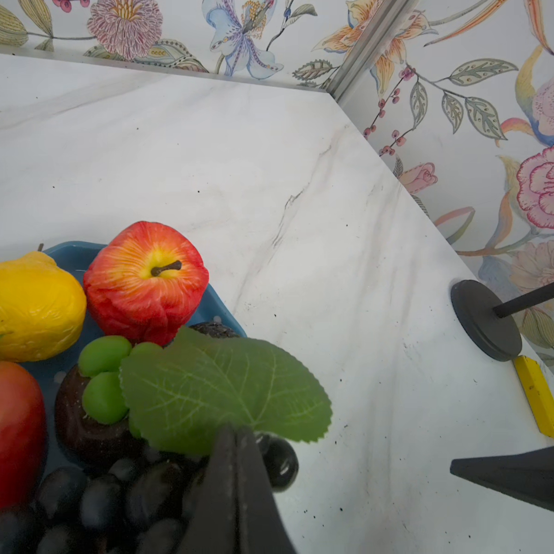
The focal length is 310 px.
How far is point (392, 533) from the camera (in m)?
0.24
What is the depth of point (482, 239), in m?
0.56
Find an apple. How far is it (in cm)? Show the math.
Position in the image: (146, 280)
Opposite edges: (102, 249), (187, 321)
Apparent size = √((187 - 102)² + (321 - 249)²) = 111 px
Real size ≈ 6.0 cm
Depth = focal length × real size / apparent size = 310 × 6.0 / 111 = 16.8 cm
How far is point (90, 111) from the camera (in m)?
0.32
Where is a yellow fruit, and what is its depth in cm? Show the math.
Position in the image: (22, 298)
Opposite edges: (7, 261), (41, 359)
Apparent size = √((41 - 7)² + (359 - 261)²) = 104 px
Real size ≈ 5.0 cm
Depth = focal length × real size / apparent size = 310 × 5.0 / 104 = 14.9 cm
